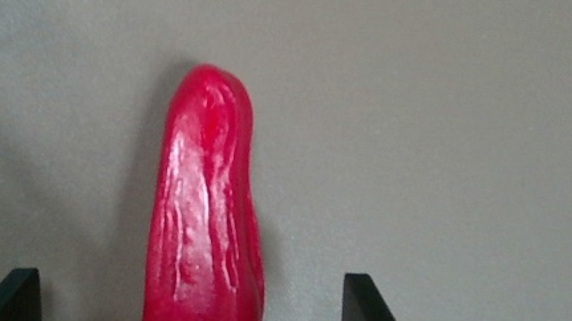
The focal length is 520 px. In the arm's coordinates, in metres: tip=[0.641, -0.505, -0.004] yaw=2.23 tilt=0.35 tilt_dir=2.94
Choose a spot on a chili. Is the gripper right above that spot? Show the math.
Chili: pixel (209, 224)
Going straight down, the gripper lands at: (192, 303)
Gap right in the picture ≈ 0.001 m
Gap up in the picture ≈ 0.027 m
Picture right, in the arm's axes = (cos(yaw), sin(yaw)) = (cos(2.23), sin(2.23)) = (-0.612, 0.790)
Picture up, in the arm's axes = (-sin(yaw), cos(yaw)) = (-0.790, -0.612)
Move = gap right × picture right + gap up × picture up = 0.001 × (-0.612, 0.790) + 0.027 × (-0.790, -0.612) = (-0.022, -0.016) m
Target = tip + move = (0.641, -0.505) + (-0.022, -0.016) = (0.619, -0.521) m
Length of the move = √((-0.022)² + (-0.016)²) = 0.027 m
Lined up (within 0.02 m)? 0.027 ≥ 0.02, so no
